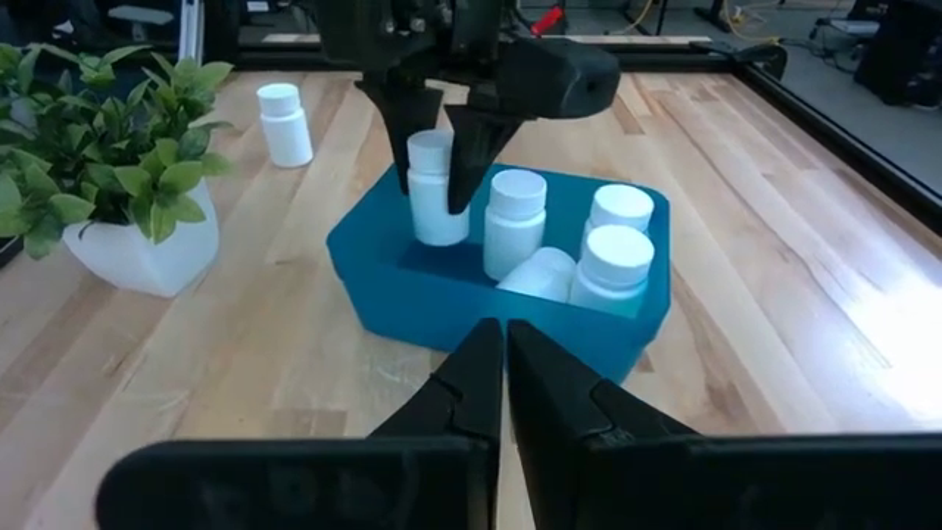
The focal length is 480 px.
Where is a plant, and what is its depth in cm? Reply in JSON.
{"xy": [64, 175], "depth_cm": 25.6}
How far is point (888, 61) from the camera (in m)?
2.803
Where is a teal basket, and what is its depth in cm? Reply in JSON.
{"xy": [423, 293], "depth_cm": 24.7}
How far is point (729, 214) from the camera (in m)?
0.408
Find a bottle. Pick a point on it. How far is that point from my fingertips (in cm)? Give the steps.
Where the fingertips would meet: pixel (514, 343), depth ~ 10.9 cm
Bottle: pixel (515, 214), depth ~ 27.5 cm
Forward = object depth - fingertip depth = 27.5 - 10.9 = 16.6 cm
Right of the fingertips ~ 1.7 cm
Down from the fingertips ~ -4.6 cm
Straight-line distance = sqrt(forward**2 + right**2 + down**2) = sqrt(16.6**2 + 1.7**2 + (-4.6)**2) = 17.3 cm
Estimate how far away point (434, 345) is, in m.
0.285
